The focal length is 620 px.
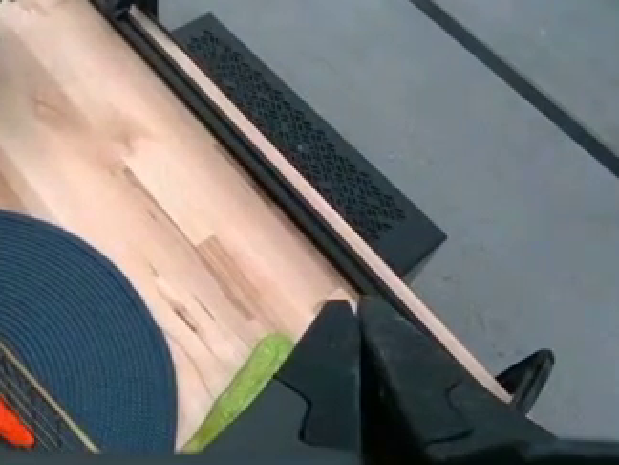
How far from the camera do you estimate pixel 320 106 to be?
184.2 centimetres

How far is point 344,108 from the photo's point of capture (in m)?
1.86

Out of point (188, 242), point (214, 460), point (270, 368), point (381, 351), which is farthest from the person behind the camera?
point (188, 242)

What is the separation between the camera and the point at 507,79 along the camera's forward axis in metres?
2.05

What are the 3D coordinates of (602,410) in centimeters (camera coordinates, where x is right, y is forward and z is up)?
(70.1, 152.0, -42.5)

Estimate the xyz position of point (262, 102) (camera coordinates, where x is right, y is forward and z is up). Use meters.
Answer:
(-0.081, 1.053, 0.222)

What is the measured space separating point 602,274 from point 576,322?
7.27 inches

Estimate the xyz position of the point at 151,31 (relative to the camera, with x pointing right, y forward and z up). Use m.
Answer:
(-0.181, 0.700, 0.230)

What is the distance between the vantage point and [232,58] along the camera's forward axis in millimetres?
1092

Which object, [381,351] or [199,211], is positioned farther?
[199,211]

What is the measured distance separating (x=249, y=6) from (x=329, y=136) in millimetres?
1145

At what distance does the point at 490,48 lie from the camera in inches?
83.19

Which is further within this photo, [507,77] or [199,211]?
[507,77]

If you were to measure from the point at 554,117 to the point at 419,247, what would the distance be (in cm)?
125.2

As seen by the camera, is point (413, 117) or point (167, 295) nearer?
point (167, 295)

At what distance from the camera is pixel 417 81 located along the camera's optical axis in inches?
77.59

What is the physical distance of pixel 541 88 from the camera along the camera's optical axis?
6.731ft

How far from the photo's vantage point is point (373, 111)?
6.145 ft

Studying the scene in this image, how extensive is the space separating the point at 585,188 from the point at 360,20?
0.89 metres

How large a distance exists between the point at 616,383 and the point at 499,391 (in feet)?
3.84

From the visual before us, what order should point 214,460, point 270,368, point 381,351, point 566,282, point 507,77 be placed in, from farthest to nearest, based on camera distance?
point 507,77 > point 566,282 > point 270,368 > point 381,351 > point 214,460

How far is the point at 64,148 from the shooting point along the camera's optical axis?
24.38 inches

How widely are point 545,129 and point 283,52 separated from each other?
852mm
